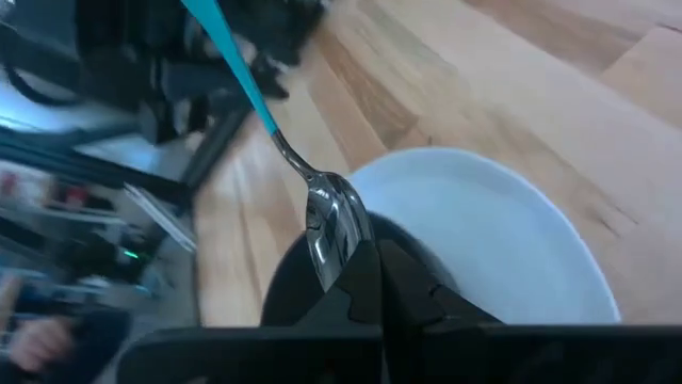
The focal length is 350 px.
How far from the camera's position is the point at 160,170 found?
2.035 feet

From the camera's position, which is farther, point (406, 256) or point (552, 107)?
point (552, 107)

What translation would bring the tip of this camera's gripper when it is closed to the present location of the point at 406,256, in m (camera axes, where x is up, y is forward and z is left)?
(0.002, -0.018, -0.006)

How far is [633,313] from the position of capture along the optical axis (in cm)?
16.5

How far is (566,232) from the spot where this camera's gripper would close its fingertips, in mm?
121

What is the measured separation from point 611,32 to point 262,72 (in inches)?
17.40

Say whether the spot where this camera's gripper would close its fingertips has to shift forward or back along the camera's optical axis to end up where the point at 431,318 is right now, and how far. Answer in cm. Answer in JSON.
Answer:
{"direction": "back", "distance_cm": 4.8}

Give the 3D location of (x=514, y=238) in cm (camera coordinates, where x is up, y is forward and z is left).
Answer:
(-2.7, 21.0, -10.5)

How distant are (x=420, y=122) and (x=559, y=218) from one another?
147 mm

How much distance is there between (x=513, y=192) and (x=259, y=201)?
12.98 inches

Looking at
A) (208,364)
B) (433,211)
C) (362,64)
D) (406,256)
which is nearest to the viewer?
(208,364)

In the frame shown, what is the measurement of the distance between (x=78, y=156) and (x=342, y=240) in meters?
0.57

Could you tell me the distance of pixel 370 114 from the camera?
0.35 m

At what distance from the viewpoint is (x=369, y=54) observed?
0.37m

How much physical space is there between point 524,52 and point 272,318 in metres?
0.26

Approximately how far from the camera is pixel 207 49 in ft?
0.79

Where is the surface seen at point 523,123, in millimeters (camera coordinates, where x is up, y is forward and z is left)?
(48, 230, -121)

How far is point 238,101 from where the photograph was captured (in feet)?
1.80

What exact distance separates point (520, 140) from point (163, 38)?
9.59 inches

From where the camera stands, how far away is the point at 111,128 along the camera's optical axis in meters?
0.51

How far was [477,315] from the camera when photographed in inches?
2.42

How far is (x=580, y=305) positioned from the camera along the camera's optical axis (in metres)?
0.17

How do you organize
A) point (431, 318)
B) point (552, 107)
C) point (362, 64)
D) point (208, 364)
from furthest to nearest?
1. point (362, 64)
2. point (552, 107)
3. point (431, 318)
4. point (208, 364)

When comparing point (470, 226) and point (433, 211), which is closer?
point (470, 226)

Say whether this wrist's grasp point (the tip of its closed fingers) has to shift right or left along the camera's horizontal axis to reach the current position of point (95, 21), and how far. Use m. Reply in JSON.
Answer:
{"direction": "left", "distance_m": 0.151}

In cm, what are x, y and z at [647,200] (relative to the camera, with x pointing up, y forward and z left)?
(-0.3, 17.3, -15.4)

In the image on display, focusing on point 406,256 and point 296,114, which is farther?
point 296,114
